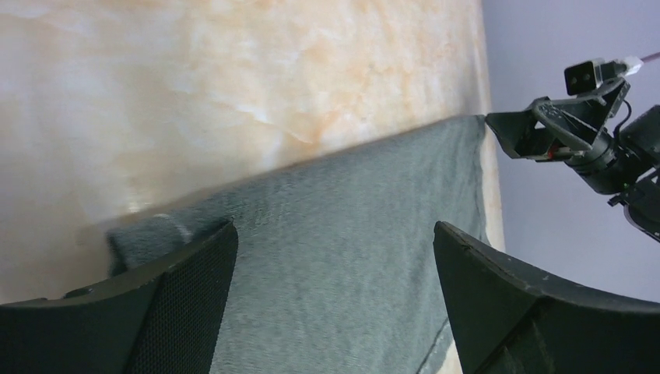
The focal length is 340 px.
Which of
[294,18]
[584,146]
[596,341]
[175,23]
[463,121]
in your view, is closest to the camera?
[596,341]

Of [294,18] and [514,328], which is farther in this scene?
[294,18]

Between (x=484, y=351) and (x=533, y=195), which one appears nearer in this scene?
(x=484, y=351)

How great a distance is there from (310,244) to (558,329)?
0.488 feet

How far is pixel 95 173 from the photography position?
0.374ft

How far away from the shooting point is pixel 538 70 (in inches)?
24.48

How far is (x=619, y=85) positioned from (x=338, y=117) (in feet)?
1.220

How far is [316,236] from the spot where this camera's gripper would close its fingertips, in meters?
0.059

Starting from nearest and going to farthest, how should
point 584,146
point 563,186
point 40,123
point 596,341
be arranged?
point 596,341
point 40,123
point 584,146
point 563,186

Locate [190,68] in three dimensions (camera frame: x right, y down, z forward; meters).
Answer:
(-0.062, -0.051, 0.143)

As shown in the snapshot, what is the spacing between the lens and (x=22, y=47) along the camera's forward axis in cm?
10.0

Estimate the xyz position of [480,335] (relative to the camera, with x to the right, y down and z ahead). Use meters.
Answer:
(0.044, 0.045, 0.101)

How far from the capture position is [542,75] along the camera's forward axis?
62.0 centimetres

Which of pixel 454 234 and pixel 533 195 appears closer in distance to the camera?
pixel 454 234

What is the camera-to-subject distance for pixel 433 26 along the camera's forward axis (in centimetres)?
38.9

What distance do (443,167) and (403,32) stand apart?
0.158m

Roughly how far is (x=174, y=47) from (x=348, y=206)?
142 millimetres

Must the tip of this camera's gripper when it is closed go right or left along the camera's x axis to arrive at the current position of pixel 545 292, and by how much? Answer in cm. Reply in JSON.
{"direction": "right", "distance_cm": 4.7}

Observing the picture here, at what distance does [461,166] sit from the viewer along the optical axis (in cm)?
44.7

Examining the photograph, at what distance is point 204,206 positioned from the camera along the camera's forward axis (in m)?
0.144

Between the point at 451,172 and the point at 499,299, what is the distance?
344mm

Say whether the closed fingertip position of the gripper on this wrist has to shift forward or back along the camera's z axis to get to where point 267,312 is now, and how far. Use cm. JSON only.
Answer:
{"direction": "forward", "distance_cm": 2.3}

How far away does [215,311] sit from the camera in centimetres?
12.0

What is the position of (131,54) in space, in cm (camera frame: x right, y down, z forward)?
(-7.6, -4.9, 12.4)

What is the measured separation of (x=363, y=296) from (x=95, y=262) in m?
0.179

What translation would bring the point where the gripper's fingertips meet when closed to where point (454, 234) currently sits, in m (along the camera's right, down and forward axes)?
(0.045, -0.002, -0.023)

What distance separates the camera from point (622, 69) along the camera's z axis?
1.417 ft
